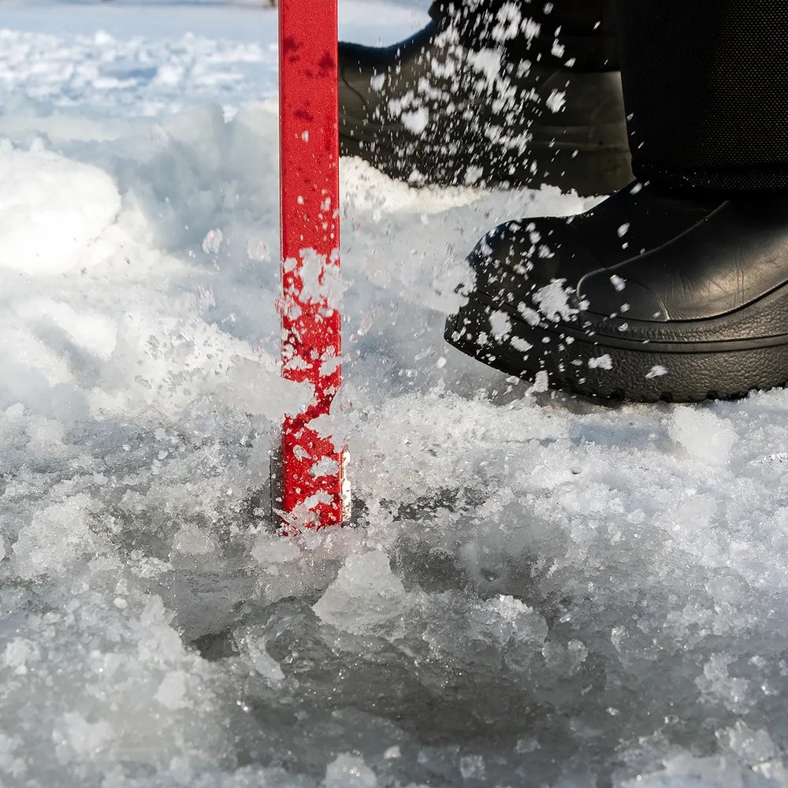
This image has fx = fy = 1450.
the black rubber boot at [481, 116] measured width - 12.0cm
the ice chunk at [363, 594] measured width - 4.1cm
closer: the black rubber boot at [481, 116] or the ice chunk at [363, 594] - the ice chunk
